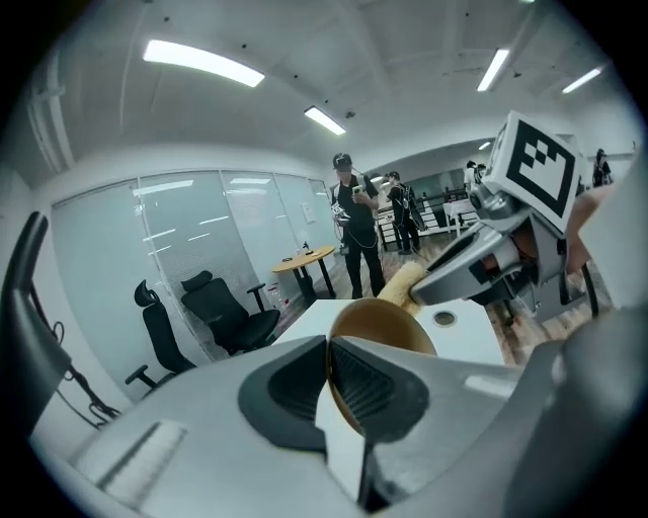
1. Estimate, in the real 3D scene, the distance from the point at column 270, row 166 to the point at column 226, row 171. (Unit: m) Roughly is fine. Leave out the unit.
1.0
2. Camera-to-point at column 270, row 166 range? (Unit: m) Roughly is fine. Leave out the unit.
2.6
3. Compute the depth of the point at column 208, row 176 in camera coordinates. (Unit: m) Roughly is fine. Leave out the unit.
1.6
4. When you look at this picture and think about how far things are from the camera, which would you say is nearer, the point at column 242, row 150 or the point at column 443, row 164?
point at column 242, row 150
